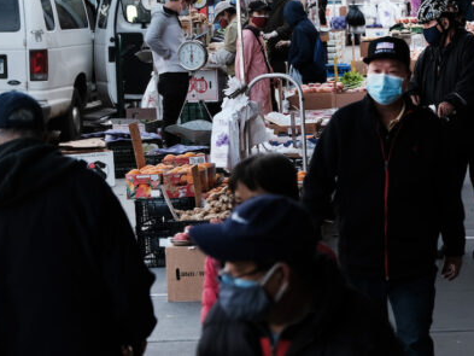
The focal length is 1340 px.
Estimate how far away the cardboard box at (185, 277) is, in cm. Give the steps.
Edge pixels: (185, 246), (185, 302)
Real size: about 36.6 cm
Size in pixels = 302 - 246 = 56 px
Depth = focal length * real size / size in pixels = 1340 * 36.6 / 56 = 875.8 cm
